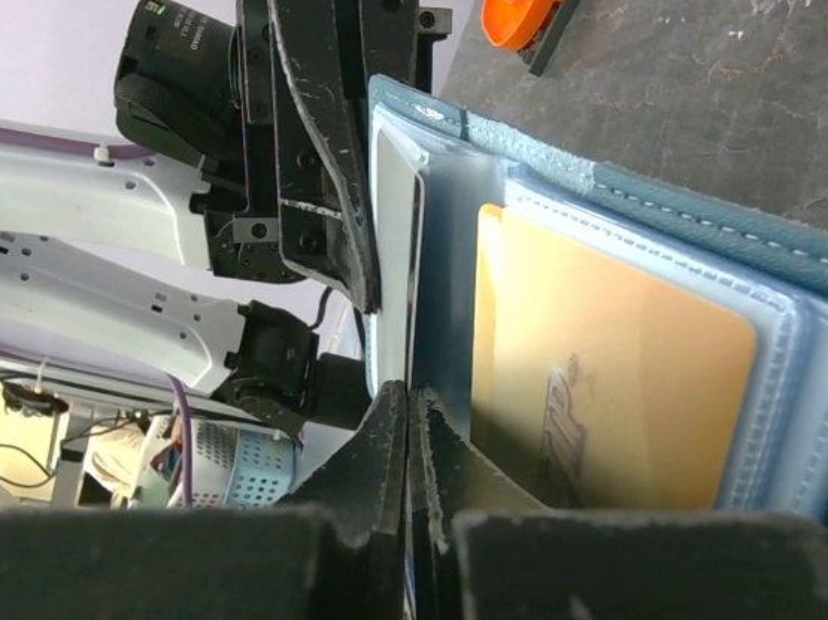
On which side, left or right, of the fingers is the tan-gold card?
right
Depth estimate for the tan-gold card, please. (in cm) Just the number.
9.0
